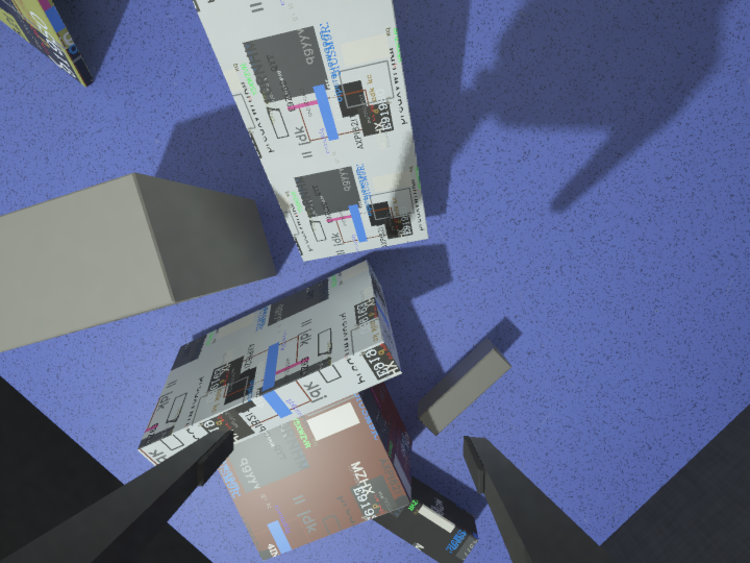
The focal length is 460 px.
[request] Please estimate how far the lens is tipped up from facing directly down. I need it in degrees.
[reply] 8
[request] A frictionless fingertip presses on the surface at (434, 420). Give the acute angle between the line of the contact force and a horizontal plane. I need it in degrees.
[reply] 90
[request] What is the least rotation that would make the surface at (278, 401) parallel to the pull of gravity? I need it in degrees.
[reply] 63
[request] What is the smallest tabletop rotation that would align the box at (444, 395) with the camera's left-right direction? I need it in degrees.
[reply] 45
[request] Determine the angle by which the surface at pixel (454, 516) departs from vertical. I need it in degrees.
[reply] 0
